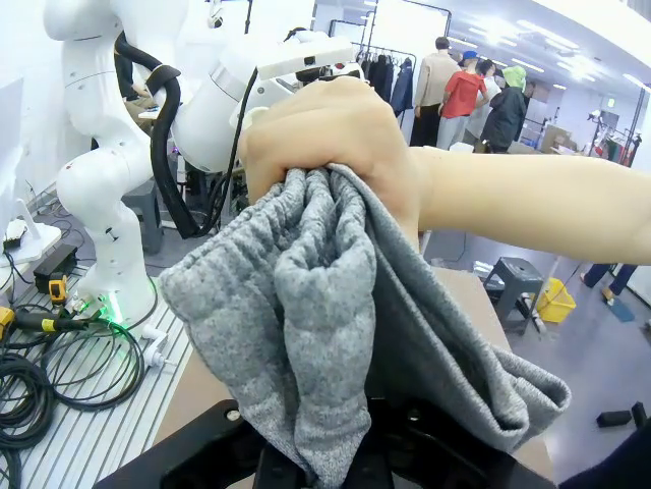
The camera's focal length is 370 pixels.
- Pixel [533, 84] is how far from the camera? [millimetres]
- It's about 5514 mm away.
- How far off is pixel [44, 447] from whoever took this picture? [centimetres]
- 44.9 cm or so.
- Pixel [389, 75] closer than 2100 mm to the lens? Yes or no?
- no
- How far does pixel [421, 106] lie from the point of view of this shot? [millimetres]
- Around 3944 mm.
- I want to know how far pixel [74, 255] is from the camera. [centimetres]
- Its depth is about 86.1 cm.
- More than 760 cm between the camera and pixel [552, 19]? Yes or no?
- no
